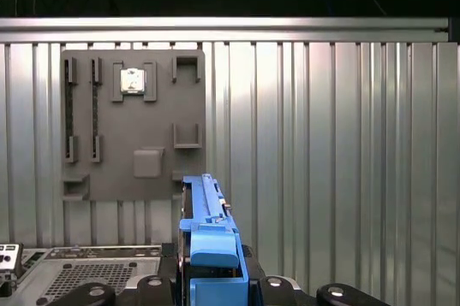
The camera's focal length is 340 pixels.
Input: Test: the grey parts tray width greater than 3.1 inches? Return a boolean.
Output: true
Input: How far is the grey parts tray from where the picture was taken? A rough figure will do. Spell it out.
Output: nineteen inches
